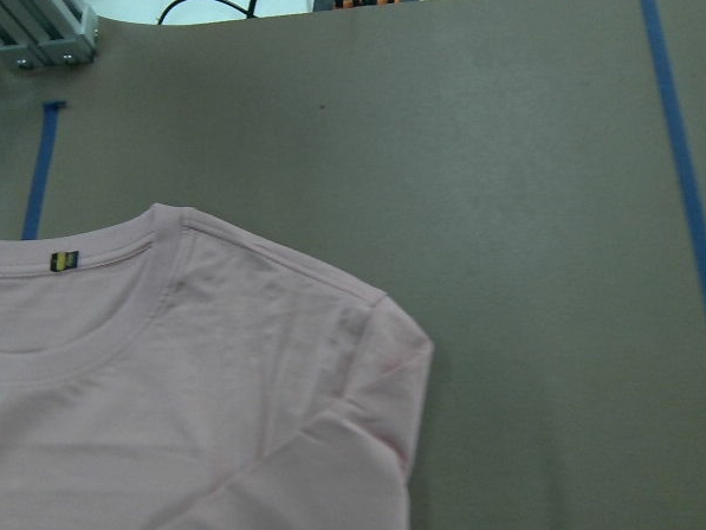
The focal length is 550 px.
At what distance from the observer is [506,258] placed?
310 mm

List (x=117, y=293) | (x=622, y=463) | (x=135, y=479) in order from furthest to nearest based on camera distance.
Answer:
(x=117, y=293)
(x=135, y=479)
(x=622, y=463)

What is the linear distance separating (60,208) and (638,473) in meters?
0.364

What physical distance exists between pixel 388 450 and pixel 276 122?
21.3 cm

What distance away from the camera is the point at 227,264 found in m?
0.326

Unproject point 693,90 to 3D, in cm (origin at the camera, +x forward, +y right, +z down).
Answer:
(33.2, 20.9, -10.7)

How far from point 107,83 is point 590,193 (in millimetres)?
325

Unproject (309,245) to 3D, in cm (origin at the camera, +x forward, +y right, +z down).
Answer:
(32.5, -2.6, -1.2)

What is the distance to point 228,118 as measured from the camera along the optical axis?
359 mm

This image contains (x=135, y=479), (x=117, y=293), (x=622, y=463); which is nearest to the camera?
(x=622, y=463)

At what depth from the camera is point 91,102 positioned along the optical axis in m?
0.374

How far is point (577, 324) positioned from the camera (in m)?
0.294

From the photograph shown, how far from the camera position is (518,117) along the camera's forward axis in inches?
13.31

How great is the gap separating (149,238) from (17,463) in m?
0.143

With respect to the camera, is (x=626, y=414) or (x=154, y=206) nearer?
(x=626, y=414)

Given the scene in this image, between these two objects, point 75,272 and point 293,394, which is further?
point 75,272

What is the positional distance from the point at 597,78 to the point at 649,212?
0.094 metres

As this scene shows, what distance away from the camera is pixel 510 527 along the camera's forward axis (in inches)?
10.48

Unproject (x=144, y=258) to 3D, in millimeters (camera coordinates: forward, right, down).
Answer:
(333, -126, -4)

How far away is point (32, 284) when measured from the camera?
33.5 cm

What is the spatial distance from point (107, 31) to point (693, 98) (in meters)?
0.392

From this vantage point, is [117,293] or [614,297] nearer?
[614,297]

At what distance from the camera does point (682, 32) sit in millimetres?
346
